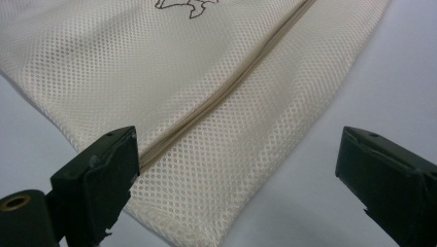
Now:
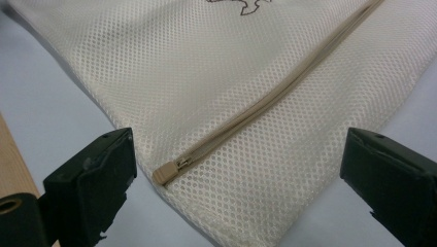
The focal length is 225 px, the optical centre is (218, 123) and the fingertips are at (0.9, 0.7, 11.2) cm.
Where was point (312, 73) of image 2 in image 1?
[259, 66]
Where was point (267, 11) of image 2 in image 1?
[213, 12]
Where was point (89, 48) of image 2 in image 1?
[38, 67]
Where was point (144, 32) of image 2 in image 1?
[95, 45]
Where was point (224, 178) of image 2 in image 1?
[175, 178]
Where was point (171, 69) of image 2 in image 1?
[124, 78]
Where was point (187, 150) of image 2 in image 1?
[139, 155]
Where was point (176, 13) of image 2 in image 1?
[127, 23]
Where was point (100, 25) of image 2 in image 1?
[47, 42]
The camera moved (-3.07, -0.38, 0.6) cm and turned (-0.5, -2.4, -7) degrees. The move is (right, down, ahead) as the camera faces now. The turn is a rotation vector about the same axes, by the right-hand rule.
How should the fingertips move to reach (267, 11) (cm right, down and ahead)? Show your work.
In image 1: (213, 12)
Lens distortion: small
With the camera's turn undone = (213, 12) rotated by (0.5, 2.4, 7) degrees = (236, 10)
Disparity in x = 236 - 267 = -31 px
Pixels from centre = 236 - 218 = 18 px
Depth = (focal length * move right - pixels from centre * move ahead) / disparity = (225 * (-3.07) - 18 * 0.6) / (-31) = (-690.75 - 10.8) / (-31) = -701.55 / (-31) = 22.6 cm
Right of the camera = (x - centre x) * depth / focal length = (267 - 218) * 22.6 / 225 = 4.9 cm
Down from the camera = (y - centre y) * depth / focal length = (11 - 123) * 22.6 / 225 = -11.2 cm
From the fingertips = (right, down, depth) - fingertips = (4.9, -11.2, 22.6) - (0.9, 0.7, 11.2) = (4.0, -11.9, 11.4) cm
Would the fingertips close on that exact spot? no
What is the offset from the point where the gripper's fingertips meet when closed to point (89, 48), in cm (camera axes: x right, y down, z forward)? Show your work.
In image 1: (38, 67)
Lens distortion: small
With the camera's turn undone = (38, 67) rotated by (0.5, 2.4, 7) degrees = (60, 46)
Disparity in x = 60 - 89 = -29 px
Pixels from centre = 60 - 218 = -158 px
Depth = (focal length * move right - pixels from centre * move ahead) / disparity = (225 * (-3.07) - (-158) * 0.6) / (-29) = (-690.75 - (-94.8)) / (-29) = -595.95 / (-29) = 20.6 cm
Right of the camera = (x - centre x) * depth / focal length = (89 - 218) * 20.6 / 225 = -11.8 cm
Down from the camera = (y - centre y) * depth / focal length = (48 - 123) * 20.6 / 225 = -6.9 cm
From the fingertips = (right, down, depth) - fingertips = (-11.8, -6.9, 20.6) - (0.9, 0.7, 11.2) = (-12.7, -7.6, 9.4) cm
Would the fingertips close on that exact spot? no
